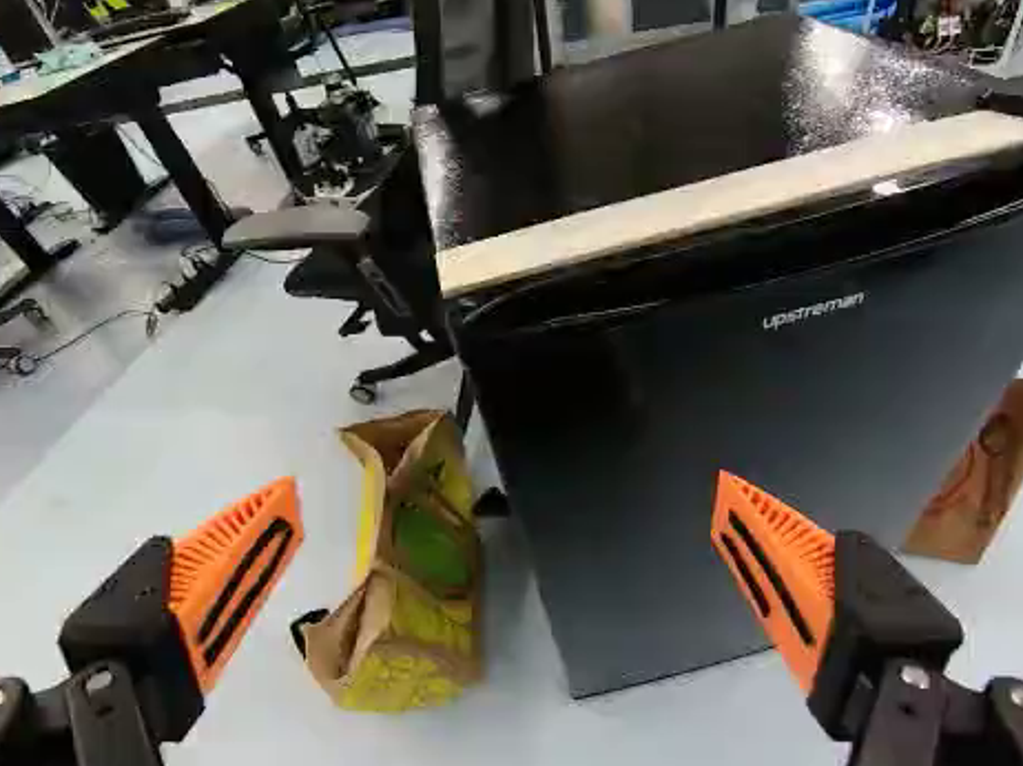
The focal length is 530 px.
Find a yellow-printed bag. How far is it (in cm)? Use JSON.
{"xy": [399, 649], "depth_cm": 77.9}
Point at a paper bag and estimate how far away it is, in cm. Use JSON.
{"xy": [959, 519], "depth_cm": 84.0}
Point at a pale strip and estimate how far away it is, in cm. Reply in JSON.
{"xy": [798, 180], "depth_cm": 33.7}
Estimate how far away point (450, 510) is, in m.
1.001
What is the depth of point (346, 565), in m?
1.101
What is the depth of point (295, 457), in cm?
134.9
